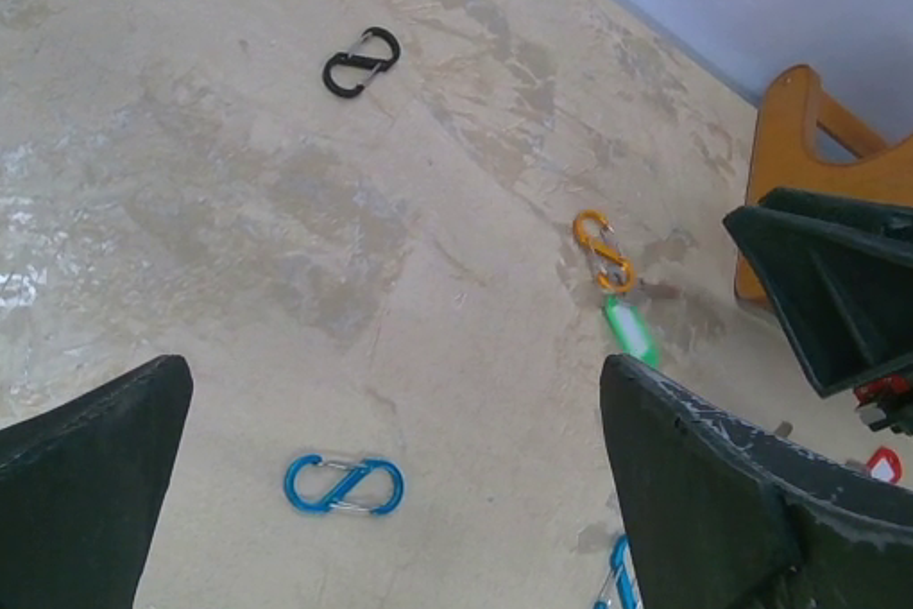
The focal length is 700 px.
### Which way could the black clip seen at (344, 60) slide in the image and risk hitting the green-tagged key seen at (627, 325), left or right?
right

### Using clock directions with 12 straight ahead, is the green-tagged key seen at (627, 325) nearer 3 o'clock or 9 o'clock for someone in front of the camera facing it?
9 o'clock

